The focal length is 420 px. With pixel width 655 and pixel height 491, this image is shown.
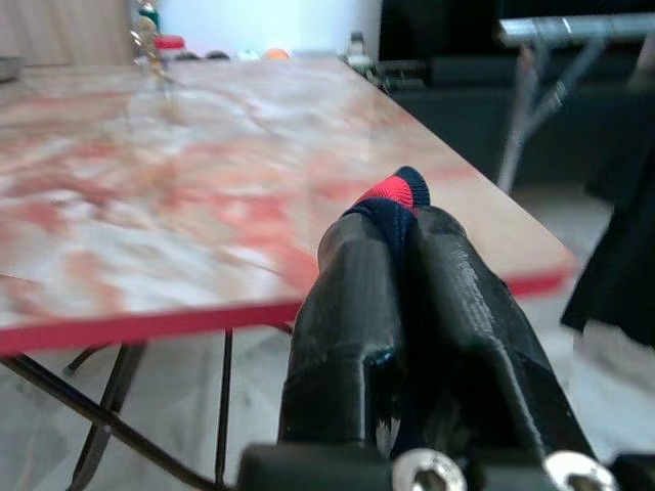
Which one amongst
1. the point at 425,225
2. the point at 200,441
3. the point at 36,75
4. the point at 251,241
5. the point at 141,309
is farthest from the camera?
the point at 200,441

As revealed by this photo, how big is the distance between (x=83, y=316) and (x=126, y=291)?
0.80 inches

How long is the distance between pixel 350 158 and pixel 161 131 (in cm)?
20.4

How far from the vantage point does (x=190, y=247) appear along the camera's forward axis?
22.2 cm

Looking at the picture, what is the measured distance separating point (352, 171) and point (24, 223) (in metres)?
0.221

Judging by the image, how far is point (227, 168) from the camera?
1.068 feet

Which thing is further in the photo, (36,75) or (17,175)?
(36,75)

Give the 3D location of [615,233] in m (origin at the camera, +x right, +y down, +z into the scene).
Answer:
(0.713, -0.016, 1.003)

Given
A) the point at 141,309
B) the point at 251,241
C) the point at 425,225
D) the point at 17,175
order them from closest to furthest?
the point at 425,225
the point at 141,309
the point at 251,241
the point at 17,175

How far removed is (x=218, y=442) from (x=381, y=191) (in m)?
1.058

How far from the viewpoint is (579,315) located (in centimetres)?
116.5

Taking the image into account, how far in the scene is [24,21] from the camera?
102.7 cm

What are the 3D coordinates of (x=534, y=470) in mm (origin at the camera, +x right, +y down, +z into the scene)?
(29, 32, 56)

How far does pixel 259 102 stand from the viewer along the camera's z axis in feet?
1.716

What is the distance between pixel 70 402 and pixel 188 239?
0.441 meters

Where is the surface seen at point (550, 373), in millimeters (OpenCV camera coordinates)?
(38, 23, 70)

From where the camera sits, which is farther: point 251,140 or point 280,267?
point 251,140

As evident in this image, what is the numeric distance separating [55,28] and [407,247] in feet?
4.387

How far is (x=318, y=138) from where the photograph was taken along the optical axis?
0.392 m

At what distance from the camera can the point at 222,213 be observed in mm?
255

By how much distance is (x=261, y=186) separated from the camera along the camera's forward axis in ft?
0.950

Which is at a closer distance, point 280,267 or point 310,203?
point 280,267

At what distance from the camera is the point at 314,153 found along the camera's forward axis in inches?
13.93
